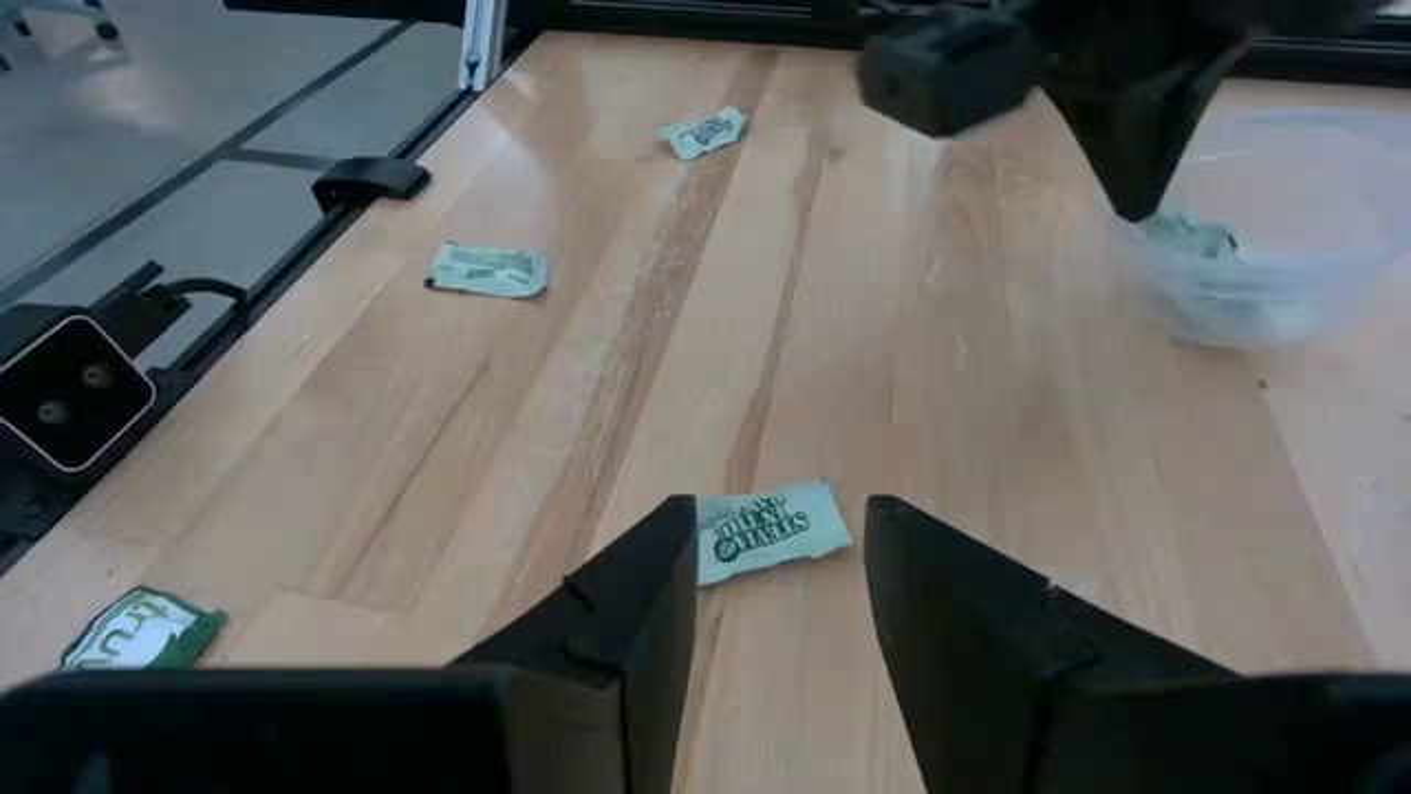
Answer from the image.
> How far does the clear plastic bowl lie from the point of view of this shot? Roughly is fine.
Approximately 362 mm.
